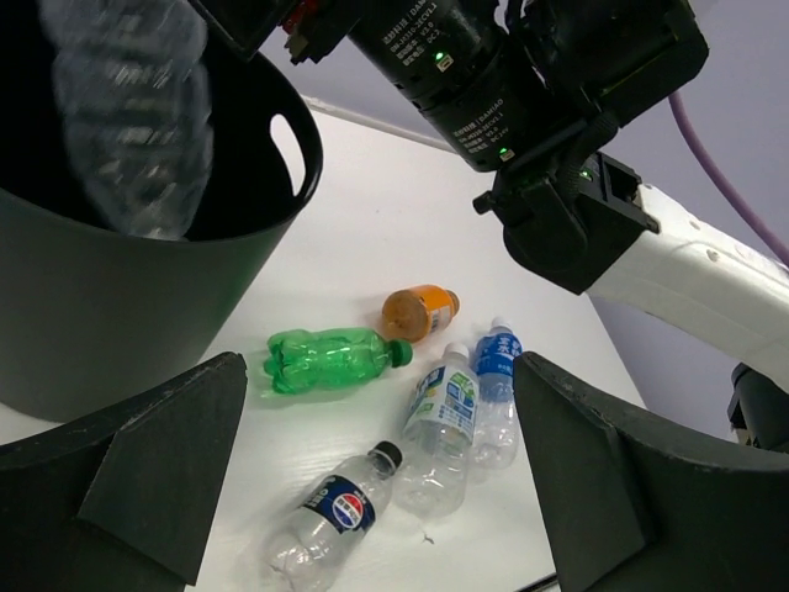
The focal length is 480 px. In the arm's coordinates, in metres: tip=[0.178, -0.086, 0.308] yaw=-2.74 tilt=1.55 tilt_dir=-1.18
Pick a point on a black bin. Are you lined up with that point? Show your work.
Black bin: pixel (107, 313)
Going straight down, the gripper lands at: (175, 539)
Offset right in the picture ≈ -0.084 m
Offset up in the picture ≈ 0.063 m
Picture right, in the arm's axes = (cos(yaw), sin(yaw)) = (cos(-2.74), sin(-2.74)) = (-0.920, -0.391)
Picture up, in the arm's axes = (-sin(yaw), cos(yaw)) = (0.391, -0.920)
Move = offset right × picture right + offset up × picture up = -0.084 × (-0.920, -0.391) + 0.063 × (0.391, -0.920) = (0.102, -0.025) m
New position = tip + move = (0.178, -0.086) + (0.102, -0.025) = (0.280, -0.111) m
Distance to move = √(0.102² + (-0.025)²) = 0.105 m
Lined up (within 0.02 m)? 0.105 ≥ 0.02, so no
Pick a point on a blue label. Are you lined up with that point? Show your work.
Blue label: pixel (338, 500)
Going straight down, the gripper lands at: (175, 539)
Offset right in the picture ≈ 0.110 m
Offset up in the picture ≈ 0.034 m
Picture right, in the arm's axes = (cos(yaw), sin(yaw)) = (cos(-2.74), sin(-2.74)) = (-0.920, -0.391)
Picture up, in the arm's axes = (-sin(yaw), cos(yaw)) = (0.391, -0.920)
Move = offset right × picture right + offset up × picture up = 0.110 × (-0.920, -0.391) + 0.034 × (0.391, -0.920) = (-0.088, -0.074) m
New position = tip + move = (0.178, -0.086) + (-0.088, -0.074) = (0.090, -0.160) m
Distance to move = √((-0.088)² + (-0.074)²) = 0.115 m
Lined up (within 0.02 m)? 0.115 ≥ 0.02, so no
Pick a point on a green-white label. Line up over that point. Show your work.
Green-white label: pixel (448, 394)
Going straight down, the gripper lands at: (175, 539)
Offset right in the picture ≈ 0.221 m
Offset up in the picture ≈ 0.153 m
Picture right, in the arm's axes = (cos(yaw), sin(yaw)) = (cos(-2.74), sin(-2.74)) = (-0.920, -0.391)
Picture up, in the arm's axes = (-sin(yaw), cos(yaw)) = (0.391, -0.920)
Move = offset right × picture right + offset up × picture up = 0.221 × (-0.920, -0.391) + 0.153 × (0.391, -0.920) = (-0.143, -0.227) m
New position = tip + move = (0.178, -0.086) + (-0.143, -0.227) = (0.035, -0.313) m
Distance to move = √((-0.143)² + (-0.227)²) = 0.268 m
Lined up before the move (within 0.02 m)? 0.268 ≥ 0.02, so no
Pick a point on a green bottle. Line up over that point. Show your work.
Green bottle: pixel (338, 358)
Going straight down, the gripper lands at: (175, 539)
Offset right in the picture ≈ 0.100 m
Offset up in the picture ≈ 0.164 m
Picture right, in the arm's axes = (cos(yaw), sin(yaw)) = (cos(-2.74), sin(-2.74)) = (-0.920, -0.391)
Picture up, in the arm's axes = (-sin(yaw), cos(yaw)) = (0.391, -0.920)
Move = offset right × picture right + offset up × picture up = 0.100 × (-0.920, -0.391) + 0.164 × (0.391, -0.920) = (-0.028, -0.190) m
New position = tip + move = (0.178, -0.086) + (-0.028, -0.190) = (0.150, -0.276) m
Distance to move = √((-0.028)² + (-0.190)²) = 0.192 m
Lined up before the move (within 0.02 m)? 0.192 ≥ 0.02, so no
